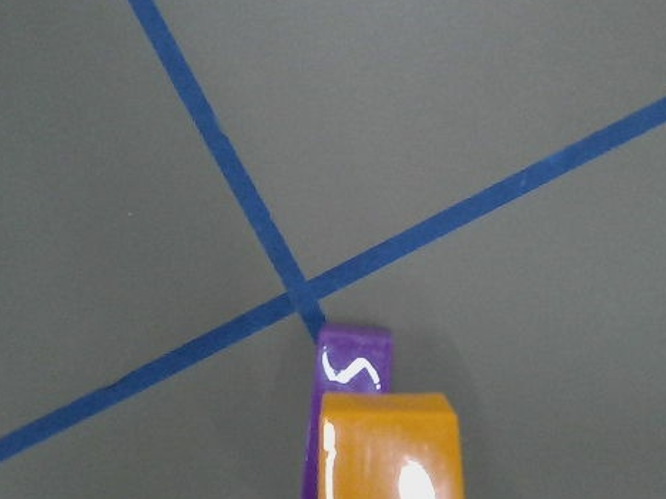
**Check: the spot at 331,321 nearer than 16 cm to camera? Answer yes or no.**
No

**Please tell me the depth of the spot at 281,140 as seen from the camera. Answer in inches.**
The spot at 281,140 sits about 11.5 in away.

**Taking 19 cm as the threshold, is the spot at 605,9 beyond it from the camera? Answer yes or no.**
Yes

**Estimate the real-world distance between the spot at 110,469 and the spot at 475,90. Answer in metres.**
0.238 m

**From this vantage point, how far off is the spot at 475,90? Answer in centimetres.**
28.7 cm or so.

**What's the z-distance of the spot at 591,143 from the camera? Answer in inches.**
Its depth is about 11.2 in.

